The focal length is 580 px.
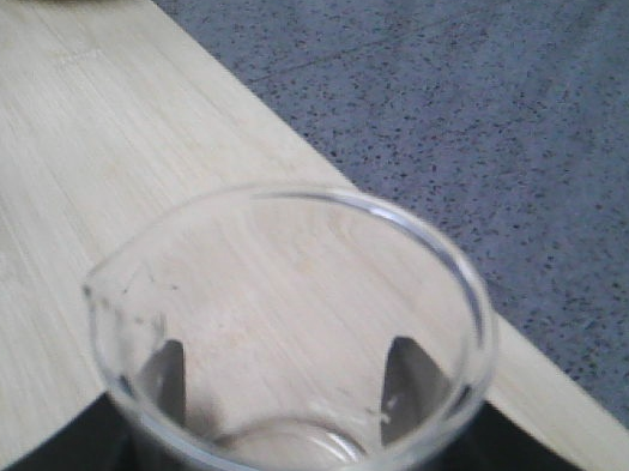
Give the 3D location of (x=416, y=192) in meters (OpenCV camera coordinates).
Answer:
(0.037, -0.016, 0.214)

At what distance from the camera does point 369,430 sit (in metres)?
0.12

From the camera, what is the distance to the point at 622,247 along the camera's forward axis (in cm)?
20.3

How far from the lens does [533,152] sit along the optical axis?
0.781 ft

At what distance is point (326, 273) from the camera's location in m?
0.15

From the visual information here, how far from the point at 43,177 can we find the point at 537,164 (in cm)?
17.8

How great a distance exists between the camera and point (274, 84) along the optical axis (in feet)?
0.84

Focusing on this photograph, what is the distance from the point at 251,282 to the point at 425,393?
0.07 metres

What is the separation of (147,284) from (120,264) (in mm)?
12

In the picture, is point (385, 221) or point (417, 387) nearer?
point (417, 387)

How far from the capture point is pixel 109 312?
0.14 m

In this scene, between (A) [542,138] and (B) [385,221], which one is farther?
(A) [542,138]

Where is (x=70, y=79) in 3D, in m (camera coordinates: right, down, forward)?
(-0.090, -0.057, 0.212)

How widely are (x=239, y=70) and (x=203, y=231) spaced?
12.3 cm

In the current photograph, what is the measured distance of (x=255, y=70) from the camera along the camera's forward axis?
0.863 ft

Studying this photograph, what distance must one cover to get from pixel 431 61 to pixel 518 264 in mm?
130

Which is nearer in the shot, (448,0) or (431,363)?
(431,363)

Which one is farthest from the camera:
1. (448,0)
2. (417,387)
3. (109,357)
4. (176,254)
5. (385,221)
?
(448,0)

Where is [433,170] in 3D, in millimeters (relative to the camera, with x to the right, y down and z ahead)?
(45, -25, 224)

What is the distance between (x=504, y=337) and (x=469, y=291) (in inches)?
0.90

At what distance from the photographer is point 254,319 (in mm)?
142

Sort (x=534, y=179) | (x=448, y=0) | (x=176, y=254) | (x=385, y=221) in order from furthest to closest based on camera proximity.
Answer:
1. (x=448, y=0)
2. (x=534, y=179)
3. (x=385, y=221)
4. (x=176, y=254)

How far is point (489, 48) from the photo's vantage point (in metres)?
0.30
